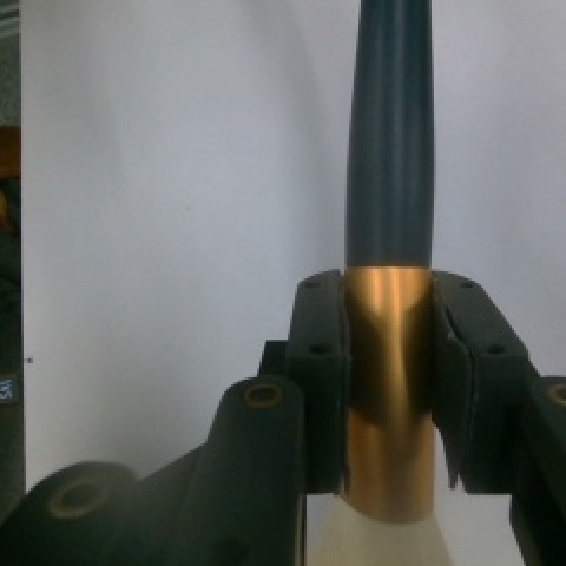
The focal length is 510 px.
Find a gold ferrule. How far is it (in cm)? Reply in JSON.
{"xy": [390, 305], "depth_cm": 7.9}
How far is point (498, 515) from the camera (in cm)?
14.7
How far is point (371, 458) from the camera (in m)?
0.083
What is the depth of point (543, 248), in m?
0.173
